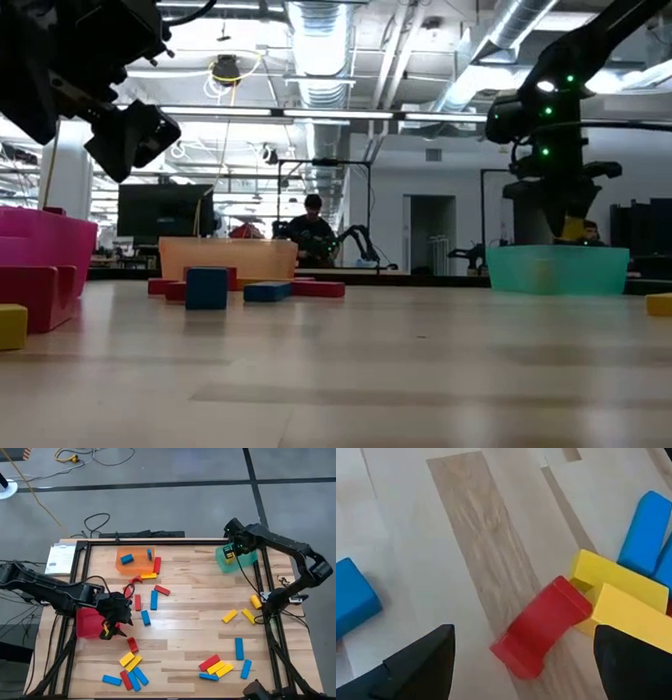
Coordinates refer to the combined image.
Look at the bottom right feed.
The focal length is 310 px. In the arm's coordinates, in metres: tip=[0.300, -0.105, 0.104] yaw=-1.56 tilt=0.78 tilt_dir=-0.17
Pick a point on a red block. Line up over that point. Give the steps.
Red block: at (541, 627)
Where the gripper would land: (486, 674)
Gap right in the picture ≈ 0.034 m
Gap up in the picture ≈ 0.030 m
Picture right, in the arm's axes = (cos(yaw), sin(yaw)) = (cos(-1.56), sin(-1.56)) = (0.011, -1.000)
Picture up, in the arm's axes = (-sin(yaw), cos(yaw)) = (1.000, 0.011)
Move = gap right * picture right + gap up * picture up = 0.034 * (0.011, -1.000) + 0.030 * (1.000, 0.011) = (0.030, -0.034) m
Goal = tip + move = (0.300, -0.105) + (0.030, -0.034) = (0.330, -0.139) m
Distance to move = sqrt(0.030^2 + (-0.034)^2) = 0.045 m
Lined up before the move (within 0.02 m)? 0.045 >= 0.02, so no
